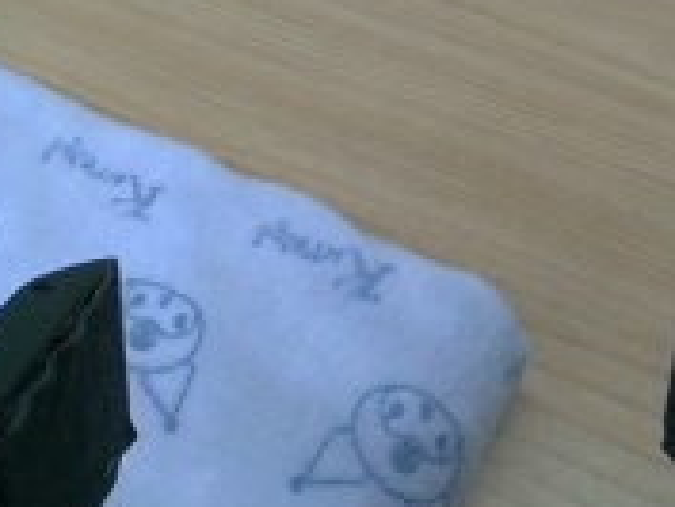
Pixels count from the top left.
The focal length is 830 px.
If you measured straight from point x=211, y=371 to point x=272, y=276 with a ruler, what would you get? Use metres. 0.020 meters.
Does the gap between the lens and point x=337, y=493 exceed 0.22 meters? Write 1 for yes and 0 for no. 0
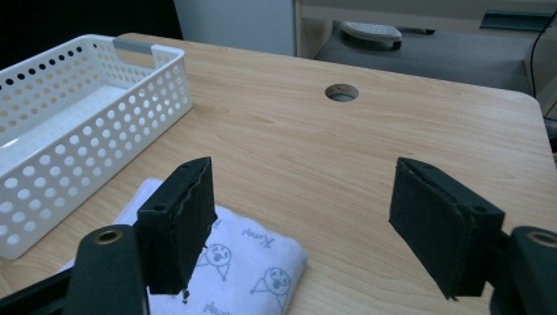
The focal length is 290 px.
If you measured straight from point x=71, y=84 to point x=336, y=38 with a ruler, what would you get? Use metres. 1.759 meters.
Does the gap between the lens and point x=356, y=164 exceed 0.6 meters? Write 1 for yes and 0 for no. 0
